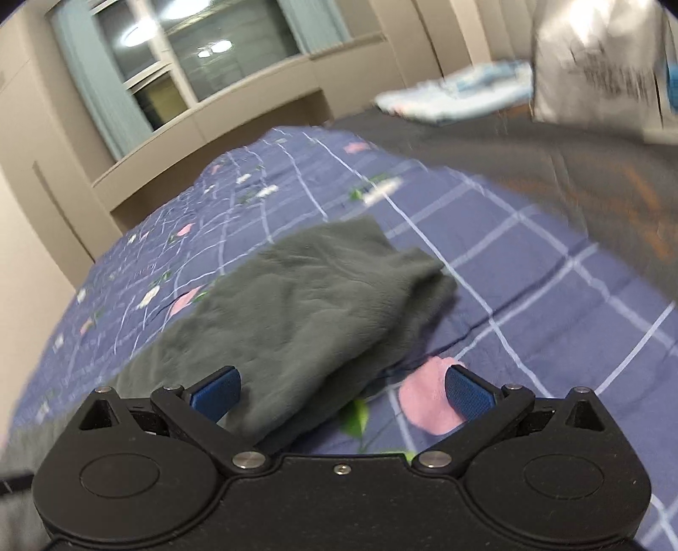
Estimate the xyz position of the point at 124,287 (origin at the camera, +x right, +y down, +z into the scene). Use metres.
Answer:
(-0.429, -0.009, 0.514)

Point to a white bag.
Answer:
[602, 64]

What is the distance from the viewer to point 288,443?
137mm

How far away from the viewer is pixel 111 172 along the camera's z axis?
4.137 feet

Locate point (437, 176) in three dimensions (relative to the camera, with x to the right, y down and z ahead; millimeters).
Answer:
(90, -111, 280)

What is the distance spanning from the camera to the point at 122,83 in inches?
51.53

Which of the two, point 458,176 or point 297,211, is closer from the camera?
point 458,176

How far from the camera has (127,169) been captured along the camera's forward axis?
4.230 feet

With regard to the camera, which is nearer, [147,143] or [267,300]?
[267,300]

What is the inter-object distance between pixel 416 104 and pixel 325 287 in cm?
78.6

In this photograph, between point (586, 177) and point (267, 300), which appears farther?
point (586, 177)

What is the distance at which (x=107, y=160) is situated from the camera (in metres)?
1.48

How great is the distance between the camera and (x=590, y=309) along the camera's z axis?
128 millimetres

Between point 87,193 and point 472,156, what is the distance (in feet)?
5.99

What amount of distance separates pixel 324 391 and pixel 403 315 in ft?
0.18

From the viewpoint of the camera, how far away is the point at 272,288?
7.14 inches

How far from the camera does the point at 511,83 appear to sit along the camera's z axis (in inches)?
25.31

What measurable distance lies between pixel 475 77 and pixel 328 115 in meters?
0.96
